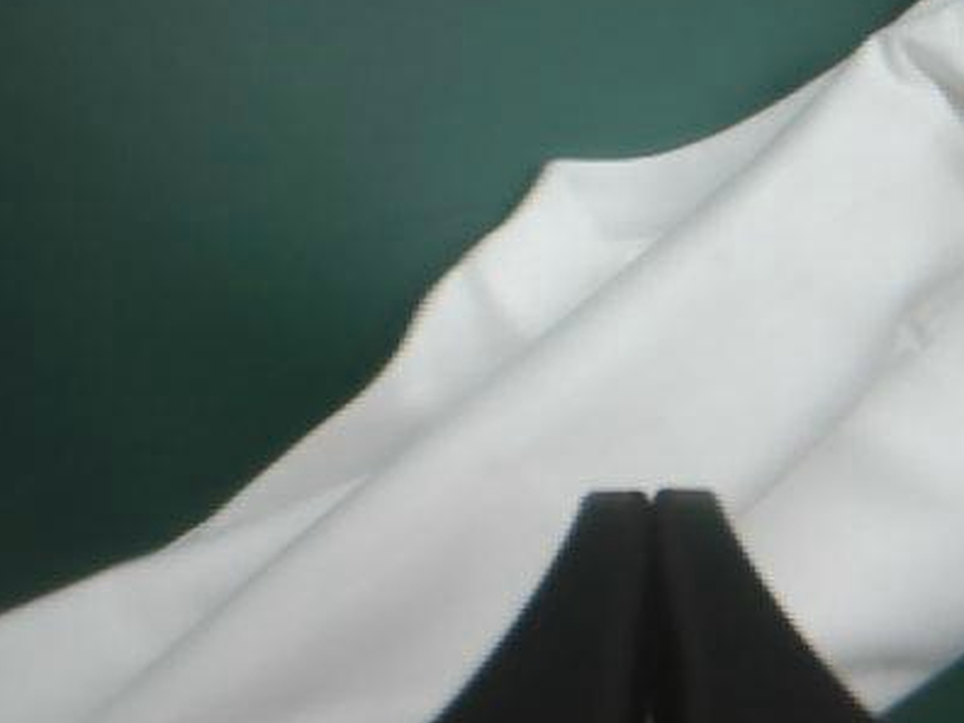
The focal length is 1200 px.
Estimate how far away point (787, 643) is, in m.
0.087
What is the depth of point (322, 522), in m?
0.210
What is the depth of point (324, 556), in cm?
20.8
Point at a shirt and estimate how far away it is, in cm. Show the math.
Position in the image: (853, 295)
Endpoints: (543, 174), (936, 674)
Size in pixels = √((936 - 543)² + (674 - 174)²) = 636 px
Real size ≈ 12.5 cm
Distance from the camera = focal length · real size / size in pixels = 1200 · 12.5 / 636 = 23.6 cm
